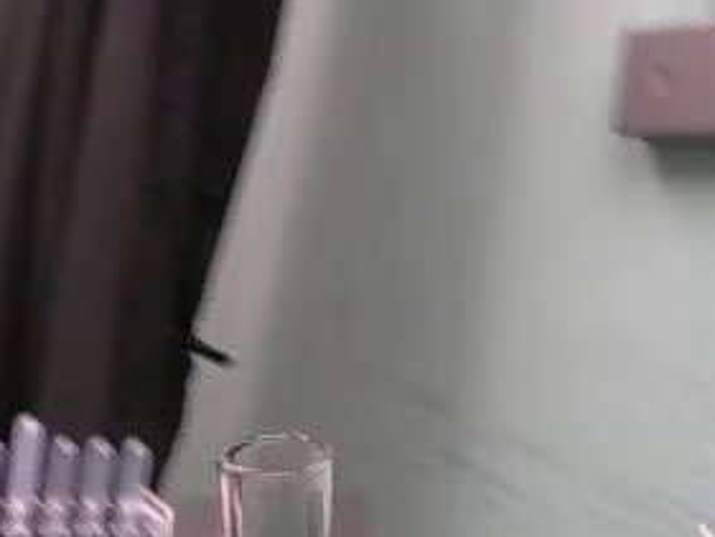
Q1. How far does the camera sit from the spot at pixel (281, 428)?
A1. 126.2 centimeters

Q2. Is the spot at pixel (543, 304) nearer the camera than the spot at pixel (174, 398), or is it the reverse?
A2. The spot at pixel (543, 304)

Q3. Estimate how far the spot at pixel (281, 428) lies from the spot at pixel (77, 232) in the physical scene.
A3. 46.7 centimeters

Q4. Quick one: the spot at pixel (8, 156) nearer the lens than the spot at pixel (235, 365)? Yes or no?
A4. Yes

